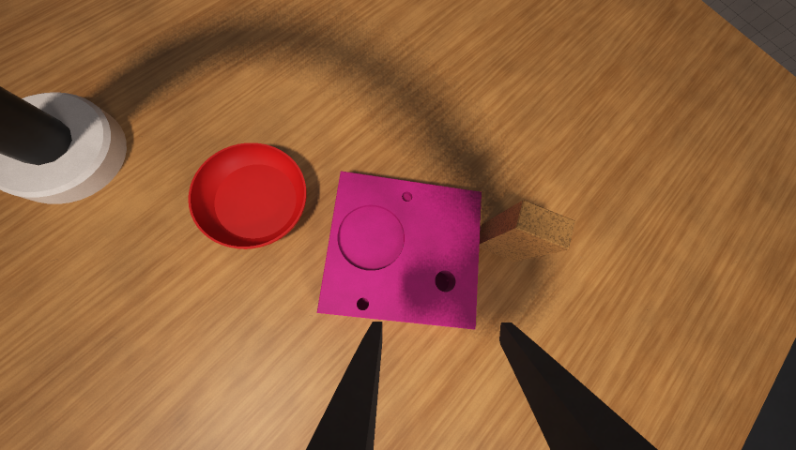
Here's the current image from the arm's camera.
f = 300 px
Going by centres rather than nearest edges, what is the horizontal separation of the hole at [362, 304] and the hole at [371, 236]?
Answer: 5.2 cm
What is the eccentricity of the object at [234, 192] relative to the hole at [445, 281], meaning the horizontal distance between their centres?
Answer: 17.1 cm
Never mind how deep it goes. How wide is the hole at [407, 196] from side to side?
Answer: 0.9 cm
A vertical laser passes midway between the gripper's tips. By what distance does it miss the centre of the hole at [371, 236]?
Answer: 7.4 cm
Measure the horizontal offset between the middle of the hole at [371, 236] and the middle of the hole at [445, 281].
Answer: 6.8 cm
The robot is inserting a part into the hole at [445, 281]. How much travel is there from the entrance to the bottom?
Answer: 2.0 cm
